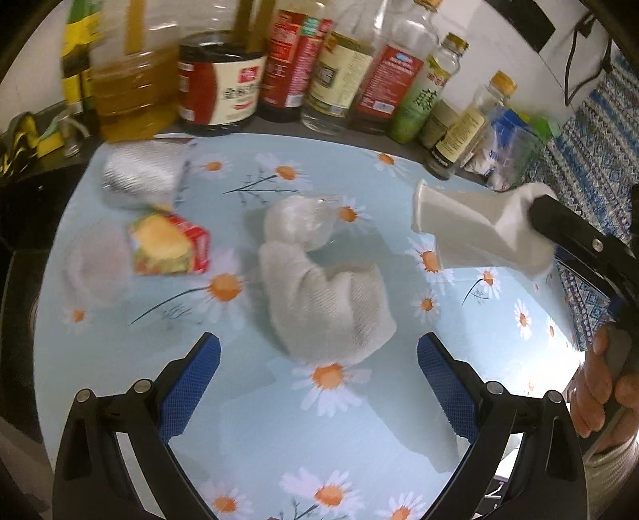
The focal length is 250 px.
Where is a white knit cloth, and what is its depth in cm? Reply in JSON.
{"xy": [329, 317], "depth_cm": 13.2}
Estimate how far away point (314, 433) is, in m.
0.14
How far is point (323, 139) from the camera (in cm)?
28.4
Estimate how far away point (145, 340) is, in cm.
13.5
